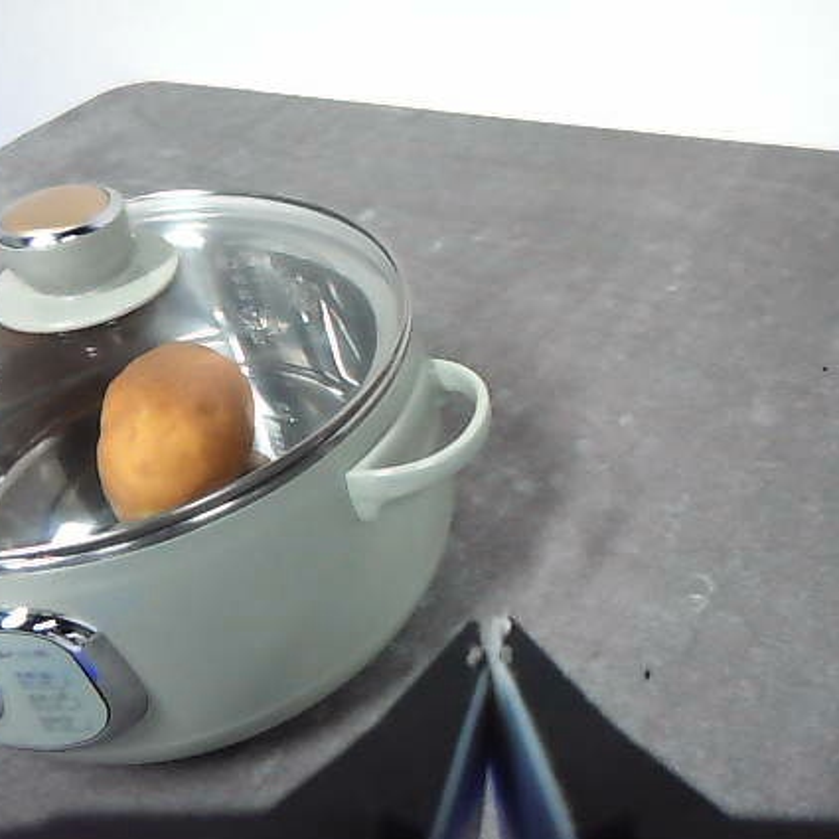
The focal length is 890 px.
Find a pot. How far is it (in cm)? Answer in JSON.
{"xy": [222, 573], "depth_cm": 29.5}
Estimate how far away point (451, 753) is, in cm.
8.9
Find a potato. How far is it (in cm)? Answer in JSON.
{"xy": [176, 427], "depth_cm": 36.6}
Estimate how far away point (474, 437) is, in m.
0.32
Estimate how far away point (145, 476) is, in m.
0.36
